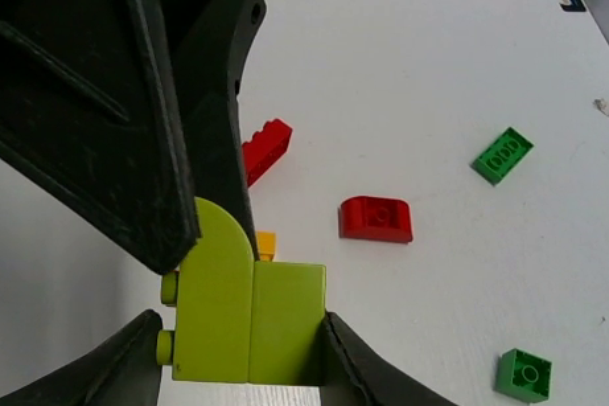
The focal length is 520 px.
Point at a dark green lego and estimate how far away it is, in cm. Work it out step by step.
Position in the image: (522, 372)
Edge pixels: (516, 399), (533, 354)
Apparent size = √((533 - 516)² + (399 - 354)²) = 48 px
Actual size ≈ 3.8 cm
Depth = focal length × actual size / apparent size = 520 × 3.8 / 48 = 41.2 cm
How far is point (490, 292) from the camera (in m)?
0.451
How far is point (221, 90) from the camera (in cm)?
19.1
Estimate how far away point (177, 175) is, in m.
0.116
